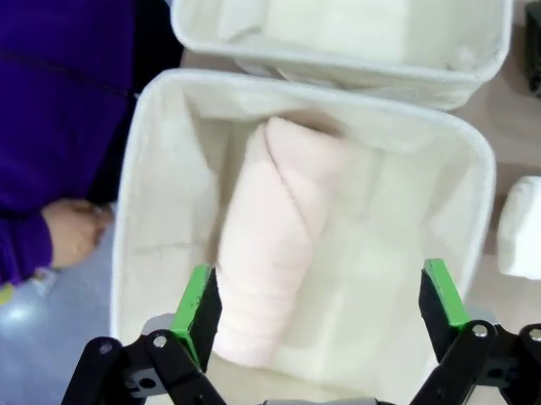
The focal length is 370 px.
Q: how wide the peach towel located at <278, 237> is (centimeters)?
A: Something like 7.5 cm.
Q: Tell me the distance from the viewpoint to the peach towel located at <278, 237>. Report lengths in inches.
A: Somewhere near 10.6 in.
